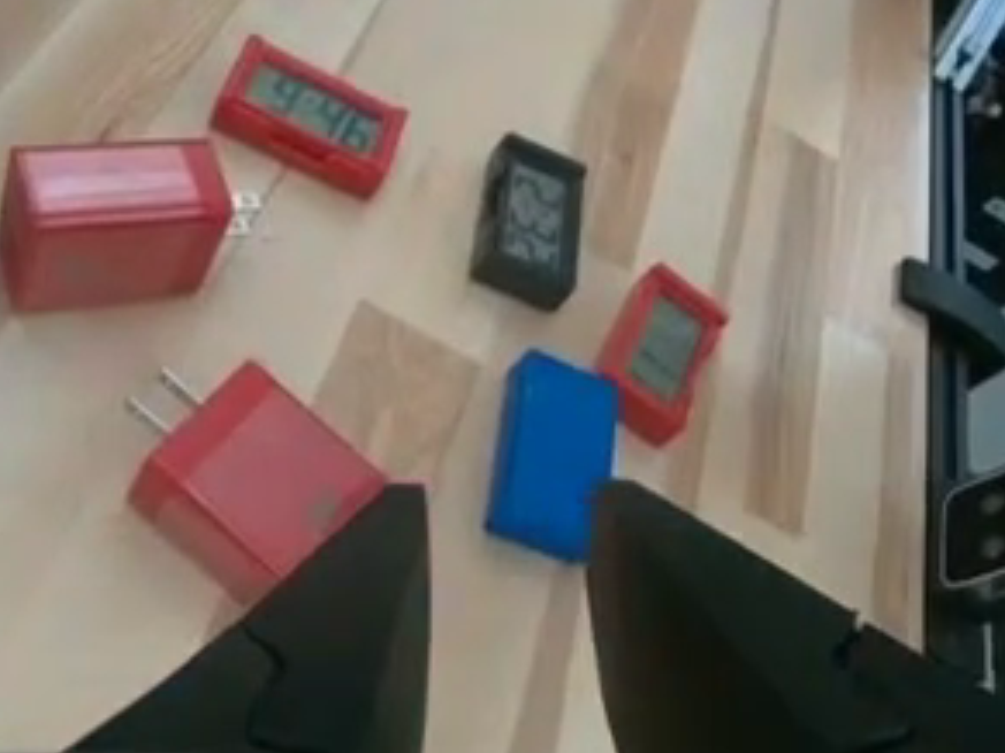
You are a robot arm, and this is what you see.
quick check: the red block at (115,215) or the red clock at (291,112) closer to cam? the red block
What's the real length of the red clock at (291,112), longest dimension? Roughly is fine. 6 centimeters
